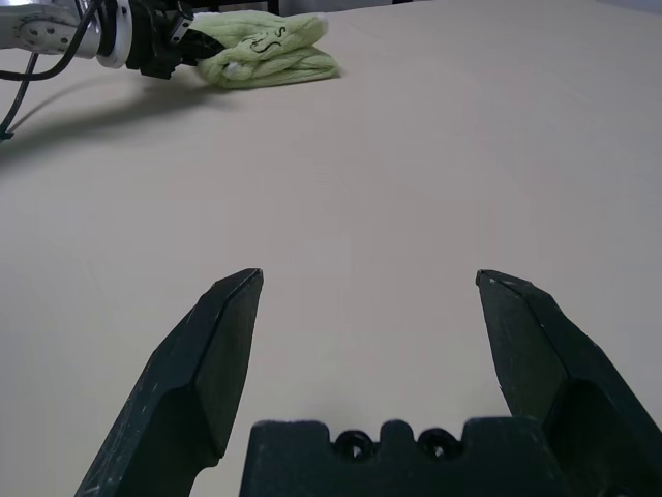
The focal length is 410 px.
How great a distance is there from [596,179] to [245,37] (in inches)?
16.07

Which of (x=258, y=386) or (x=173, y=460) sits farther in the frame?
(x=258, y=386)

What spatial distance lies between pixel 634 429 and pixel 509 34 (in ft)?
2.60

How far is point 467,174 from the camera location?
35.0cm

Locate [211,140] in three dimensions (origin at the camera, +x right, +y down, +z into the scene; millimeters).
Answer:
(-105, -99, 371)

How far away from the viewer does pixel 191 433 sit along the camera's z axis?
0.274 feet

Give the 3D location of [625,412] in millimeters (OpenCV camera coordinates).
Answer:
(52, 28, 70)

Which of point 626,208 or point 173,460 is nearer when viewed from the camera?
point 173,460

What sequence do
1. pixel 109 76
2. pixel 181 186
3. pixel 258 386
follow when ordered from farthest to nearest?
pixel 109 76 > pixel 181 186 > pixel 258 386

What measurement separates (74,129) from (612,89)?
2.059 feet

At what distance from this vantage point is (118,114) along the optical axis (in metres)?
0.41

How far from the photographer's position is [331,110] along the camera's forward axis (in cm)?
43.5

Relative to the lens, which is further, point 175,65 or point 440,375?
point 175,65

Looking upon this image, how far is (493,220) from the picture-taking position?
303 mm

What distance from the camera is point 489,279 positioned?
11.7 centimetres

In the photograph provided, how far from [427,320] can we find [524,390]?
138 mm

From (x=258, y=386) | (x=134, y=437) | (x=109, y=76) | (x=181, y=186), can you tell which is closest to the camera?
(x=134, y=437)

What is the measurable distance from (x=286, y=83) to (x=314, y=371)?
15.33 inches

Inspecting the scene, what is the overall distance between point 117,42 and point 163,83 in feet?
0.35

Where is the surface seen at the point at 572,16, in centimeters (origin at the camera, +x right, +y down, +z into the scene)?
(49.3, -46.8, 81.0)

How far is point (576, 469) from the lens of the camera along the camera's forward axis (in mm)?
80

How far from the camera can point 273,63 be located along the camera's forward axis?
0.48 meters

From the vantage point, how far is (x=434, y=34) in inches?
26.58
